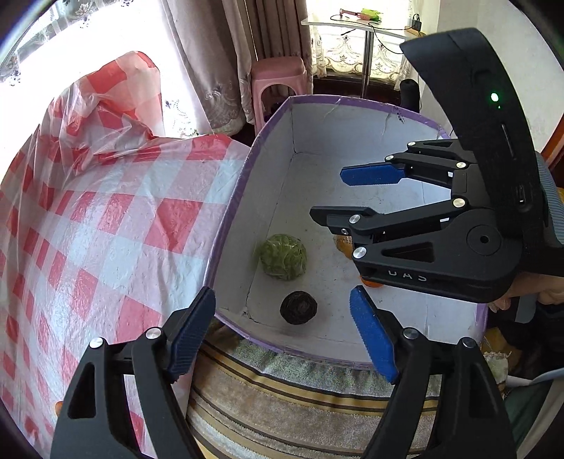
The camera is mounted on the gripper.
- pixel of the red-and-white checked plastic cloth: 106,219
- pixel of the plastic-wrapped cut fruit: no plastic-wrapped cut fruit in view
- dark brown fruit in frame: yes
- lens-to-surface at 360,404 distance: 11.3 centimeters
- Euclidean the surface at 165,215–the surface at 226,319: 12.7 centimeters
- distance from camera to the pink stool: 84.5 centimeters
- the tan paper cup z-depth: no tan paper cup in this image
